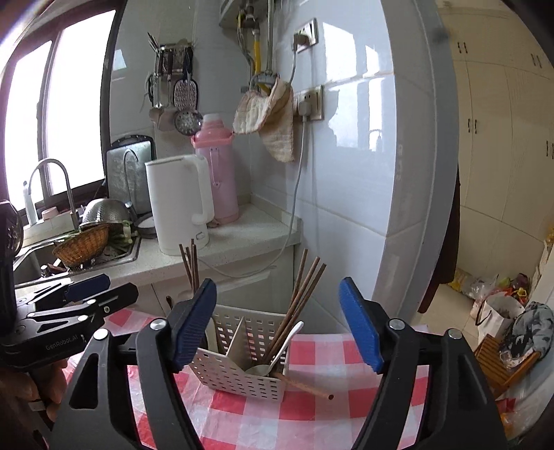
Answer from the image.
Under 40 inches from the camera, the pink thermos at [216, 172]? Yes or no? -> Yes
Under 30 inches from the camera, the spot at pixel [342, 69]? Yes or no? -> Yes
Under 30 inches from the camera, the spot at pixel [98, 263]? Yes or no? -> Yes
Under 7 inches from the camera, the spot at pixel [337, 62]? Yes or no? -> No
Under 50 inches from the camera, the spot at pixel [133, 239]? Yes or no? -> Yes
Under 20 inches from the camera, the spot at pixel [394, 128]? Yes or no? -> Yes
